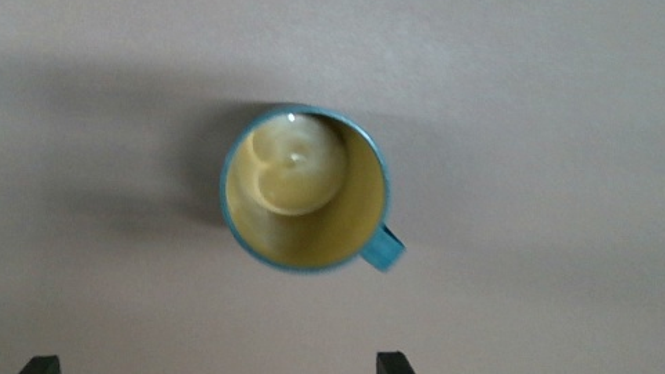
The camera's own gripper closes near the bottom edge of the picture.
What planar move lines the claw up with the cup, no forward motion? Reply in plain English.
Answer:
In the plane at right angles to the fingers, the tool must move to align with the cup by 0.043 m right and 0.028 m up.
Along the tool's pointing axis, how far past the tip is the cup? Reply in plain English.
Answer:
The approach depth from the fingertips to the cup is about 0.191 m.
